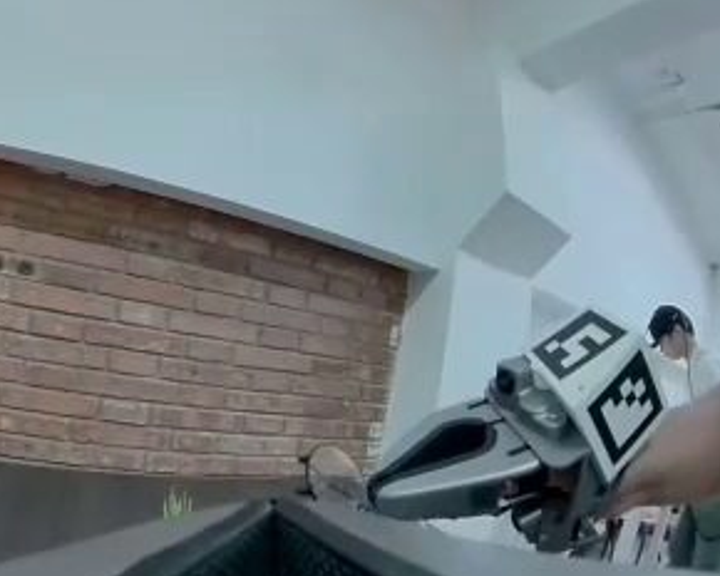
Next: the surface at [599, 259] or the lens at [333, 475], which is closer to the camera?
the lens at [333, 475]

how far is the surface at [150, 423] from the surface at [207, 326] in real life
28.3 cm

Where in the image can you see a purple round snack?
not in view

